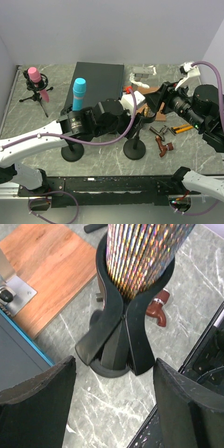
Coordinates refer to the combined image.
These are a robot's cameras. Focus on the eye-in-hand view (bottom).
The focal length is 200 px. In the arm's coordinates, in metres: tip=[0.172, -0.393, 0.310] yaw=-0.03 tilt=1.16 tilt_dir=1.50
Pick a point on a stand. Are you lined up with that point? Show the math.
Stand: at (131, 322)
Spot straight below the gripper: (115, 361)
Error right in the picture ≈ 0.007 m
Error up in the picture ≈ 0.019 m
Picture right, in the arm's axes = (cos(yaw), sin(yaw)) = (cos(-0.03), sin(-0.03)) = (1.000, -0.030)
Picture up, in the arm's axes = (-sin(yaw), cos(yaw)) = (0.030, 1.000)
Move = error right * picture right + error up * picture up = 0.007 * (1.000, -0.030) + 0.019 * (0.030, 1.000) = (0.008, 0.019) m
Target = tip + move = (0.172, -0.393) + (0.008, 0.019) = (0.180, -0.374) m
Length of the move = sqrt(0.008^2 + 0.019^2) = 0.021 m
Lined up (within 0.02 m)? 0.021 >= 0.02, so no
